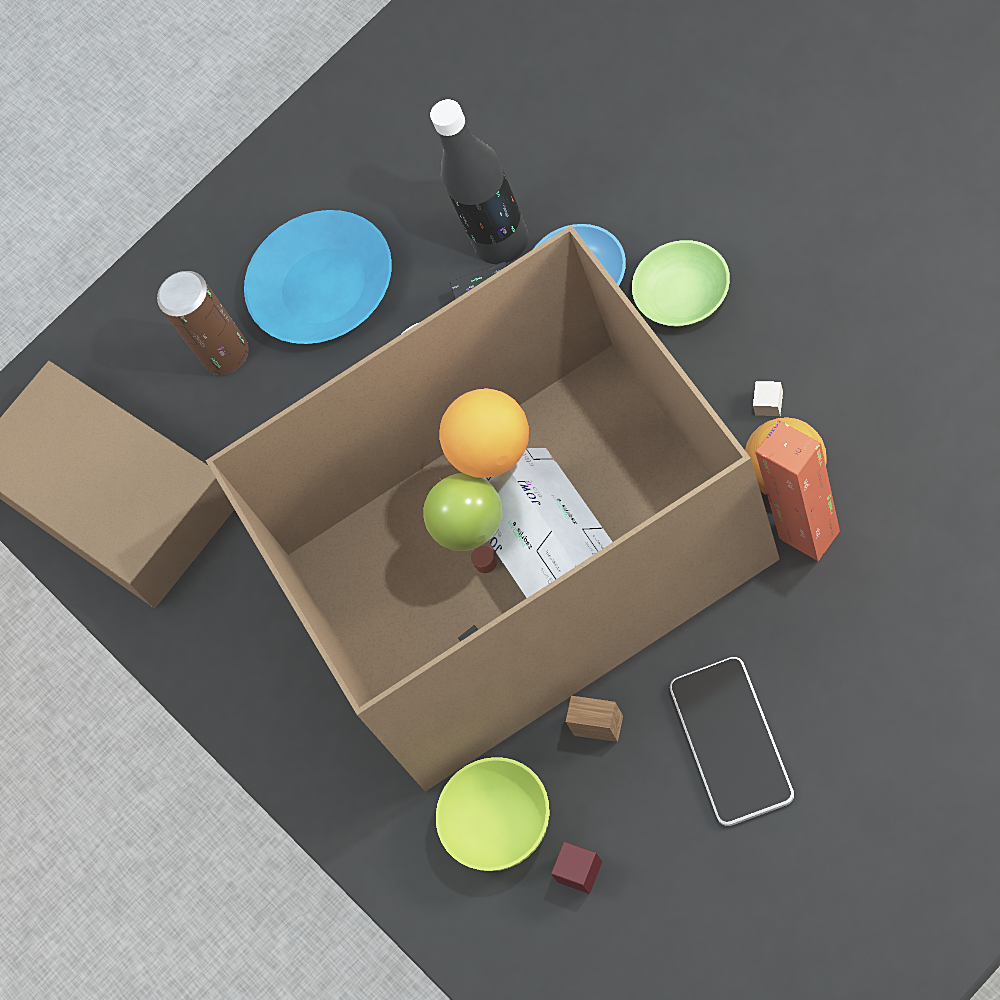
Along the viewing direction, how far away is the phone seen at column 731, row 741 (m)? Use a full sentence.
Looking through the camera, the phone seen at column 731, row 741 is about 1.89 metres away.
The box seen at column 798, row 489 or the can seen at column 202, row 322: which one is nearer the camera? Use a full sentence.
Of the box seen at column 798, row 489 and the can seen at column 202, row 322, the camera is closer to the box.
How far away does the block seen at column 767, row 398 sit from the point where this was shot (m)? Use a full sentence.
The camera is separated from the block seen at column 767, row 398 by 2.02 metres.
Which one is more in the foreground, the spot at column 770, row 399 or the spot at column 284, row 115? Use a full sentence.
Between the spot at column 770, row 399 and the spot at column 284, row 115, the one closer to the camera is the spot at column 770, row 399.
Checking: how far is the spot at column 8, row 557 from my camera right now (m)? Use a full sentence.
The spot at column 8, row 557 has a depth from the camera of 3.19 metres.
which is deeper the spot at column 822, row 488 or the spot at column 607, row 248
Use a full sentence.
In this photo, of the spot at column 822, row 488 and the spot at column 607, row 248, the more distant one is the spot at column 607, row 248.
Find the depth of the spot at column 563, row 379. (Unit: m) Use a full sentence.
The estimated depth of the spot at column 563, row 379 from the camera is 2.10 metres.
